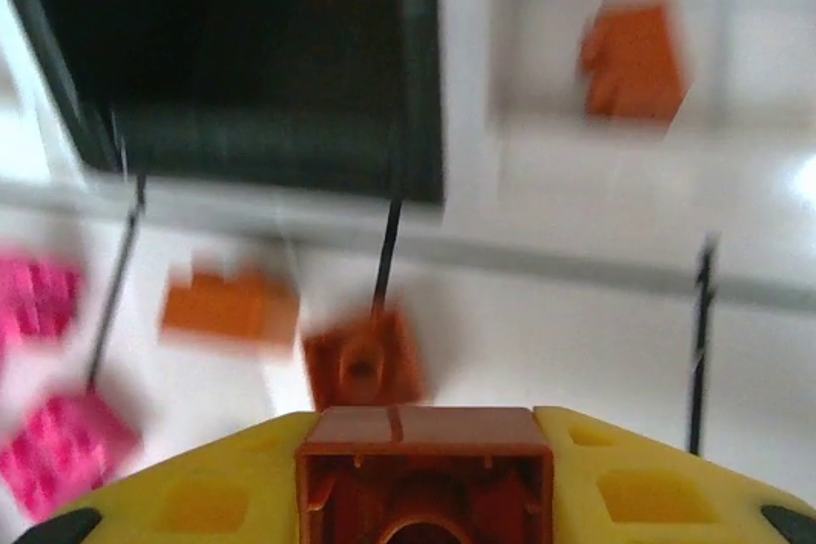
Q: With the black tray located at [256, 2] as the reference, is the orange brick located at [422, 485] to its left or right in the image? Answer in JSON.
A: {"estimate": "right"}
Q: I need the gripper to get closer to the black tray located at [256, 2]. In the image, should it go down or up? Answer in JSON.
A: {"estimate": "up"}
Q: Which way does the orange brick located at [422, 485] need to move relative to the camera to reach the black tray located at [256, 2], farther or closer? Answer in JSON.
A: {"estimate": "farther"}
